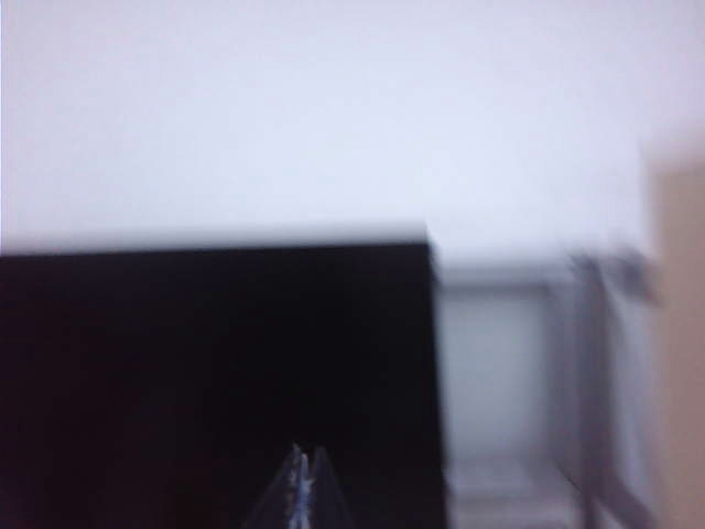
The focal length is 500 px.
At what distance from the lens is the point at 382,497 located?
53.5cm

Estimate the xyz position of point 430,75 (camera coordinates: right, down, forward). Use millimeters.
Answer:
(103, -271, 726)

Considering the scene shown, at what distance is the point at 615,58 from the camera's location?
73.5 centimetres

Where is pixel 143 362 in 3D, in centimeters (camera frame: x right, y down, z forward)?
(-22.9, 10.5, 53.5)

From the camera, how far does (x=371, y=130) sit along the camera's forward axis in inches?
28.23

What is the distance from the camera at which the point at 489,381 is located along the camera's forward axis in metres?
0.690

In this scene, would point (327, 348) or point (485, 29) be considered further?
point (485, 29)

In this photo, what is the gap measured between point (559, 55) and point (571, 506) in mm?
628

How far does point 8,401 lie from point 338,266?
1.252 feet

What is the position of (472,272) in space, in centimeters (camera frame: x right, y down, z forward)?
(15.8, 1.4, 70.0)

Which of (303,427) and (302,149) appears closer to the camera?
(303,427)

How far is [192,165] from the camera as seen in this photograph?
696mm

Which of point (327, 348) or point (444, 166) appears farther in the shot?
point (444, 166)

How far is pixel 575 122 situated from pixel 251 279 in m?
0.517

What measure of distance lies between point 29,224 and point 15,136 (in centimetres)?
12.4

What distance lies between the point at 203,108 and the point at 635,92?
621mm

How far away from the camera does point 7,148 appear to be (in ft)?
2.257

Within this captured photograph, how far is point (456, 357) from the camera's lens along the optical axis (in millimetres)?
690

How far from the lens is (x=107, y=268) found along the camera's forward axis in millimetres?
535

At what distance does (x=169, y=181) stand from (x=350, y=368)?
1.226 feet

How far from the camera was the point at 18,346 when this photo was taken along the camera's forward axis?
1.755 ft
